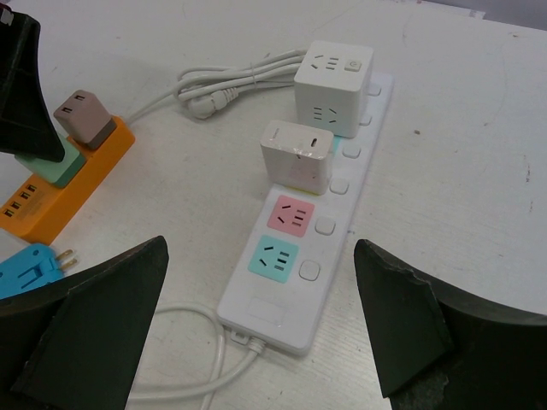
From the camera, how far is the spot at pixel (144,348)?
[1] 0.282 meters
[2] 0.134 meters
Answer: 1
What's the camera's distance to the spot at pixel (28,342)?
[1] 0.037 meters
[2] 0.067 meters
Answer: 2
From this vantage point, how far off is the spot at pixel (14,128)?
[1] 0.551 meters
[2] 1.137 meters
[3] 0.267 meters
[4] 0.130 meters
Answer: 3
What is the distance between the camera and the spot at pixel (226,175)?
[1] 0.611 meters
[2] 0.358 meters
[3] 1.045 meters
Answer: 2
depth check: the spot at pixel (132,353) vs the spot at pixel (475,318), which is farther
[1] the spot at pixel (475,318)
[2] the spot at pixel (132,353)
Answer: 2
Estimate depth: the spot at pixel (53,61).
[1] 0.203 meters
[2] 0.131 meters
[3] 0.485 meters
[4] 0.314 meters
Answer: 3
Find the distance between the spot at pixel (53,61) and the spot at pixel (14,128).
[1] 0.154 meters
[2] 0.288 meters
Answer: 2
